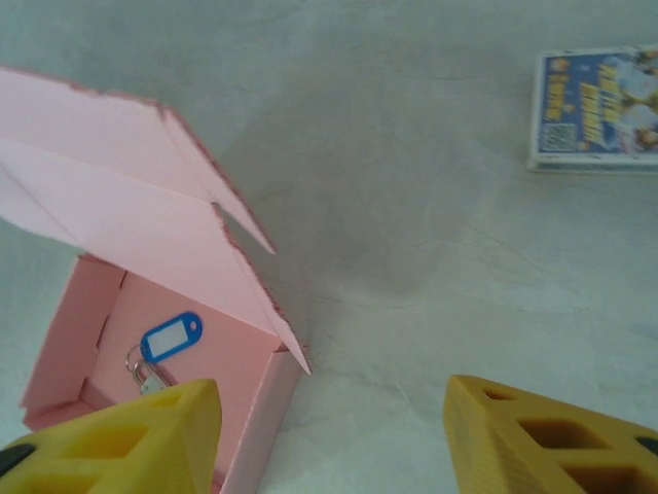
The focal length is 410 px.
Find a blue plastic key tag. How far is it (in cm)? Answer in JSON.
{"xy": [179, 333], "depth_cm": 26.6}
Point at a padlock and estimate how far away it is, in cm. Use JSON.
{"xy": [147, 376], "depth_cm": 27.1}
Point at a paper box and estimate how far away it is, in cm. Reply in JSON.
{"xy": [106, 174], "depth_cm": 14.0}
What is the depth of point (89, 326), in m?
0.27
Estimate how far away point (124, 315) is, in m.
0.28
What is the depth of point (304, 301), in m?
0.25
